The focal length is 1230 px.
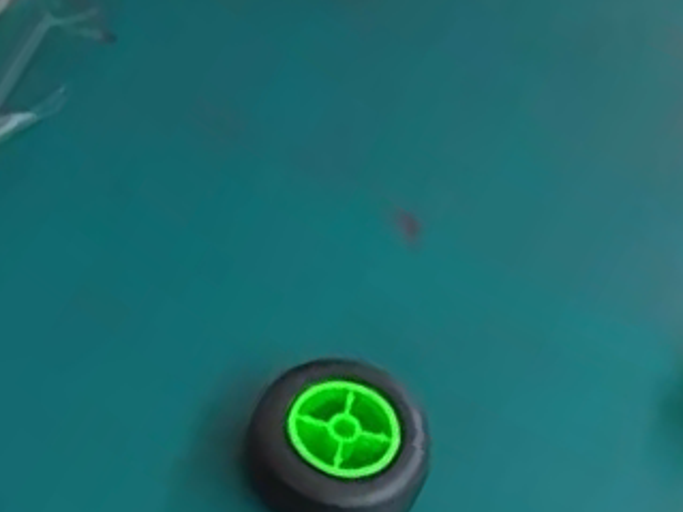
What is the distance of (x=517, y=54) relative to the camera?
0.552 meters

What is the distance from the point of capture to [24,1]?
0.478 m

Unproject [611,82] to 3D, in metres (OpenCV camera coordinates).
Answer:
(0.111, -0.072, 0.543)

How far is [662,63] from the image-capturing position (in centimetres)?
54.6

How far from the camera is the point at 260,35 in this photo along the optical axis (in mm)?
541

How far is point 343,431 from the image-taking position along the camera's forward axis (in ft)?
1.134

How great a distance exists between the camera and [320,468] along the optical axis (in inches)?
13.32

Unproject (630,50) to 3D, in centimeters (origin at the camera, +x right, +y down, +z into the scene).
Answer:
(12.0, -8.6, 55.2)

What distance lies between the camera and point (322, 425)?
34.5 centimetres

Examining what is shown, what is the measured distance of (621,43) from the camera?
554 mm

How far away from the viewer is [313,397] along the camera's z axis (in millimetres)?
351

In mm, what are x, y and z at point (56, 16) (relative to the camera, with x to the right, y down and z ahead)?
(-110, -93, 471)
